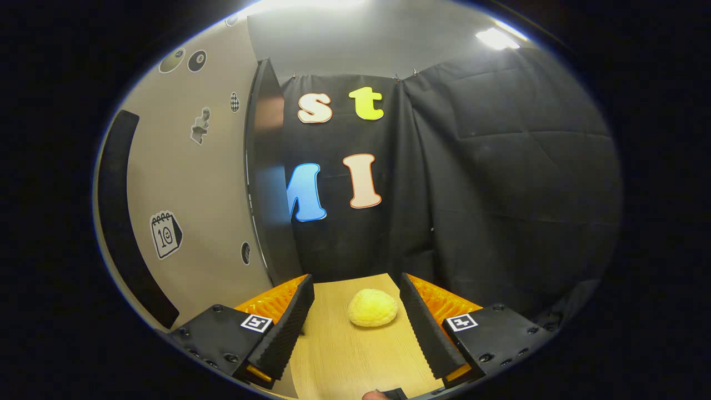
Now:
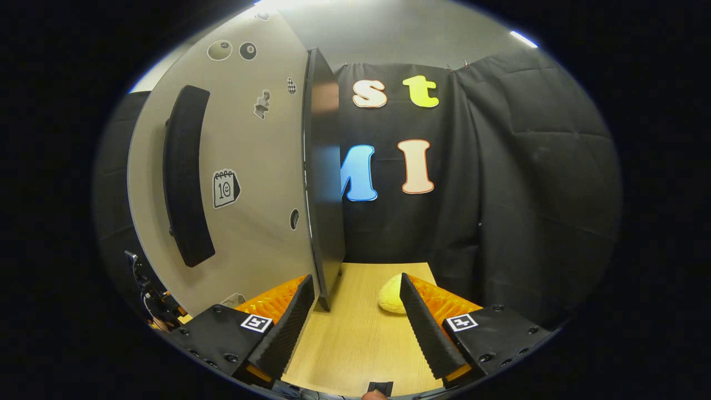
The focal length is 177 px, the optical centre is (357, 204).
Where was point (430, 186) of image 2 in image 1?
[377, 199]
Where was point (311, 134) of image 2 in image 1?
[254, 154]
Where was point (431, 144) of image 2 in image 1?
[376, 157]
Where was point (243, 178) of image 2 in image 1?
[183, 217]
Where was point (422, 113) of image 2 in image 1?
[367, 126]
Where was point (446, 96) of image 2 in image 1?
[391, 107]
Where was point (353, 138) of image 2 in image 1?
[298, 156]
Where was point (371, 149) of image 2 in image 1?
[316, 167]
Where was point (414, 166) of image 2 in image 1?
[360, 180]
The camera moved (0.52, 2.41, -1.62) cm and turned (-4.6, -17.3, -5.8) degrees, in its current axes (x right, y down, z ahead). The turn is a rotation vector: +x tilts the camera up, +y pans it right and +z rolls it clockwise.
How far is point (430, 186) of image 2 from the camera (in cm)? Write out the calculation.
Match in image 1: (377, 199)
Lens distortion: small
Without the rotation = (377, 199) rotated by (4.6, 17.3, 5.8) degrees = (436, 189)
Parallax in x = 436 - 430 = 6 px, too small to triangulate
Depth: about 79.0 cm
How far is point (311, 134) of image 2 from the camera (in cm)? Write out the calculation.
Match in image 1: (254, 154)
Lens distortion: too large to triangulate
Depth: about 35.0 cm
